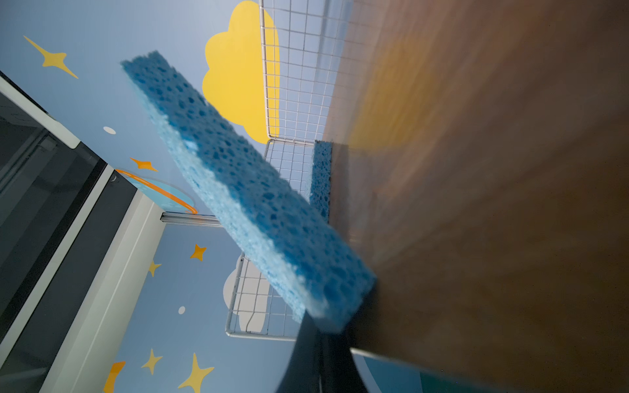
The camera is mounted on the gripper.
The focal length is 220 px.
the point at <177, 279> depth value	77.4 centimeters.
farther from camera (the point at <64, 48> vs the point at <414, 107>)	The point at <64, 48>.
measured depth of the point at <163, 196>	72.6 centimeters.
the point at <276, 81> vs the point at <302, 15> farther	The point at <276, 81>.
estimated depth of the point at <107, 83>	36.6 centimeters.
